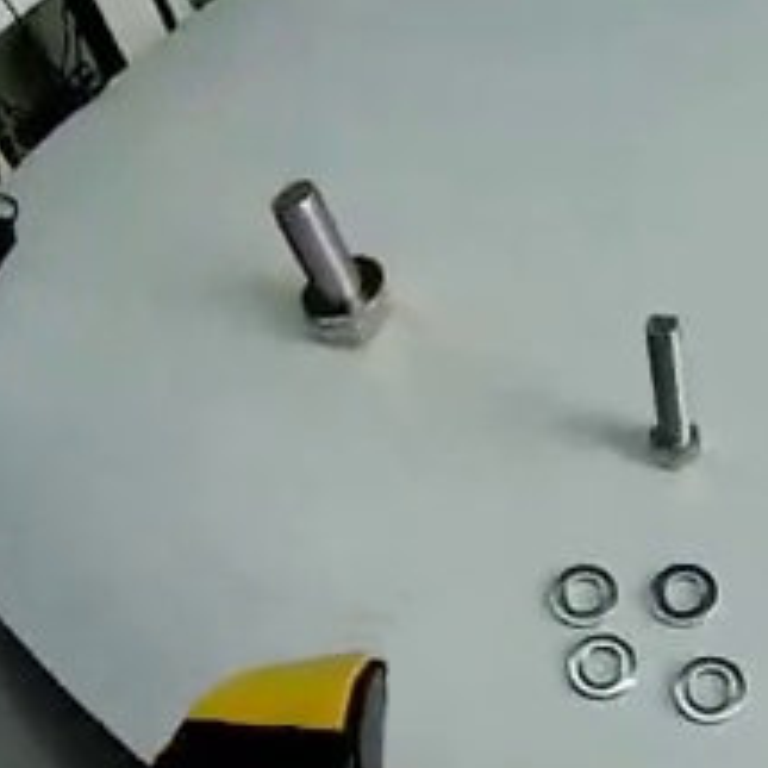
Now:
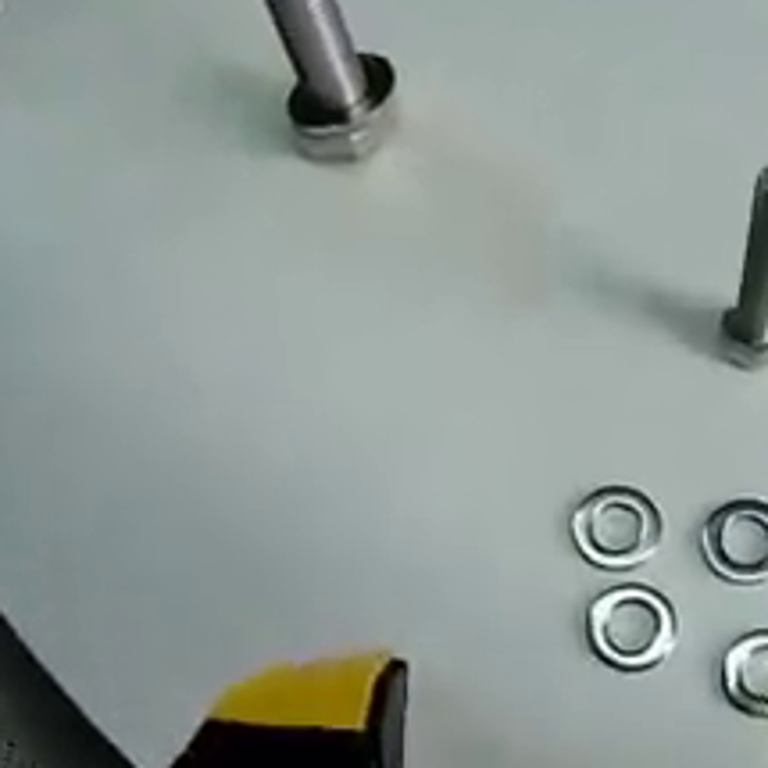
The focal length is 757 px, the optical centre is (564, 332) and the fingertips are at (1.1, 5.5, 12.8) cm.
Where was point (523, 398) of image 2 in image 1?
[503, 509]
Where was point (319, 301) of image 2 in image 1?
[339, 453]
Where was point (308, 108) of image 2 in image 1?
[318, 303]
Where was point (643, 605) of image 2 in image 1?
[609, 650]
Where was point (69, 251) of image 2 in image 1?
[124, 427]
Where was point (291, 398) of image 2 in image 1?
[322, 527]
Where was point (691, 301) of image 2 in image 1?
[625, 424]
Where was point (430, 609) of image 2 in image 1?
[440, 670]
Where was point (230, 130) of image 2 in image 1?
[250, 323]
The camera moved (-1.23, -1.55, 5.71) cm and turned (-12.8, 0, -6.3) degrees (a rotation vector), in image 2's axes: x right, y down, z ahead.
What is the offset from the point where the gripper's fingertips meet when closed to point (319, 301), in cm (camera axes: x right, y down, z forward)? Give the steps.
Match in image 1: (339, 453)
Lens distortion: too large to triangulate
Depth ≈ 20.4 cm
Right of the camera ≈ -6.9 cm
Down from the camera ≈ -0.8 cm
Offset = (right, down, depth) - fingertips = (-6.9, -0.8, 20.4) - (1.1, 5.5, 12.8) = (-8.0, -6.3, 7.6) cm
Would closing now pinch that exact spot? no
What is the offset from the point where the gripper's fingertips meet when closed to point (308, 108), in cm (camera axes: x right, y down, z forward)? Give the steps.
Match in image 1: (318, 303)
Lens distortion: too large to triangulate
Depth ≈ 21.9 cm
Right of the camera ≈ -8.0 cm
Down from the camera ≈ -7.0 cm
Offset = (right, down, depth) - fingertips = (-8.0, -7.0, 21.9) - (1.1, 5.5, 12.8) = (-9.1, -12.5, 9.1) cm
Would closing now pinch that exact spot? no
